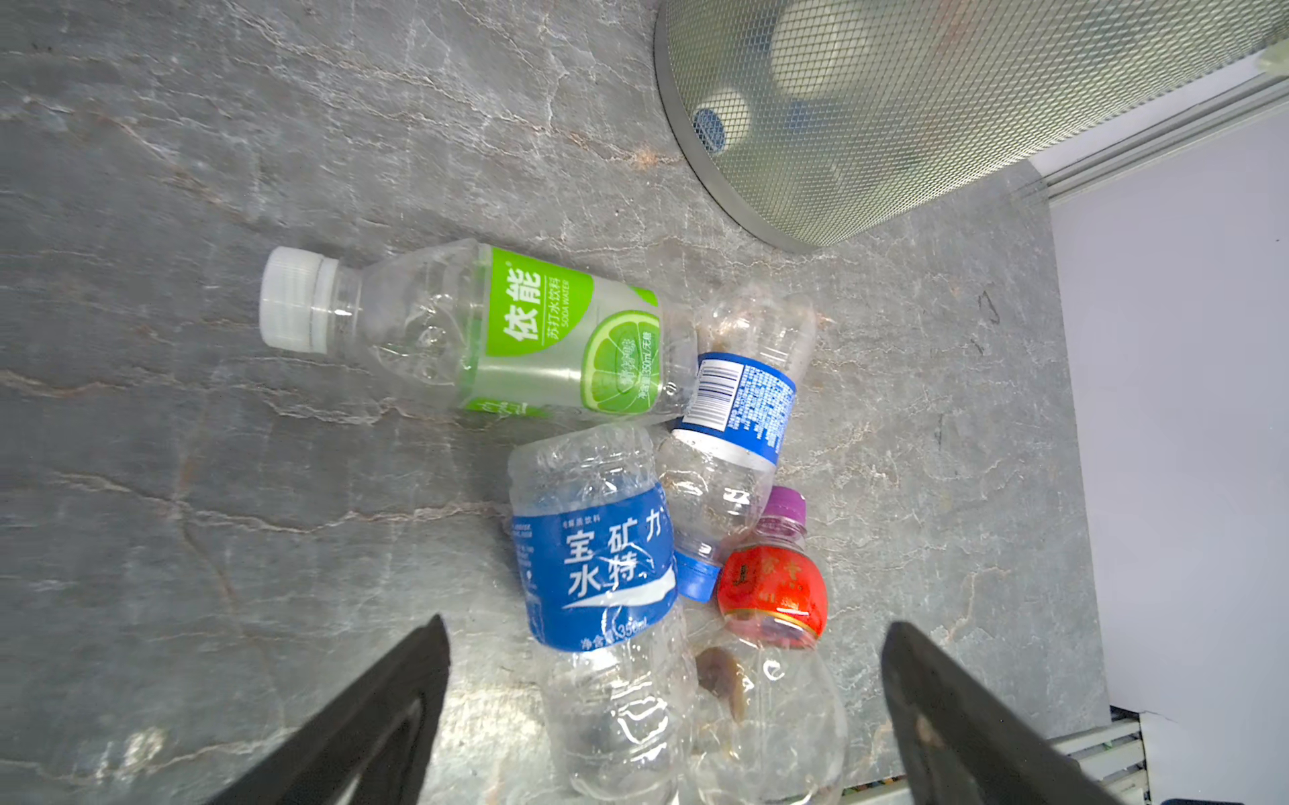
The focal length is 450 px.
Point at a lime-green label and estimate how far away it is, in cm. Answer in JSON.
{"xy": [575, 333], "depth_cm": 17.9}
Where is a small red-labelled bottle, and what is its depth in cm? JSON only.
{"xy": [772, 591], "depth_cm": 22.9}
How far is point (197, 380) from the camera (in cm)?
16.2
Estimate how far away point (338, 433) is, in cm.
18.1
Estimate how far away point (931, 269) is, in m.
0.461
